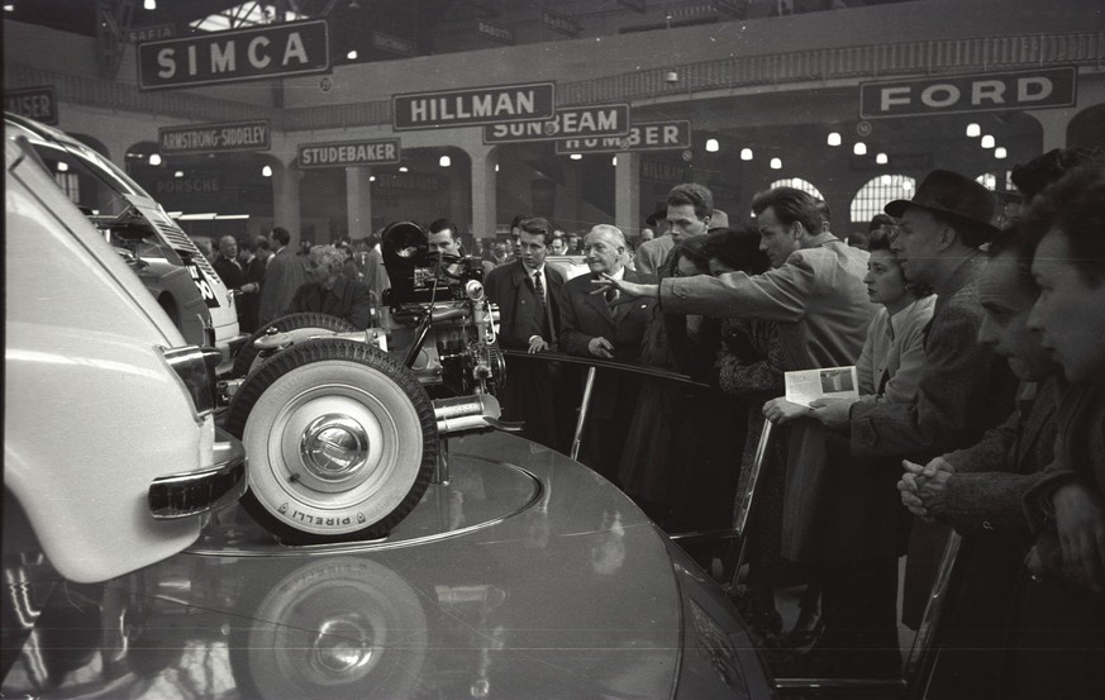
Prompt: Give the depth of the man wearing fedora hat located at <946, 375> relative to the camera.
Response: 435.7 centimeters

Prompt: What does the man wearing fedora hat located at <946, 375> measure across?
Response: 57.0 centimeters

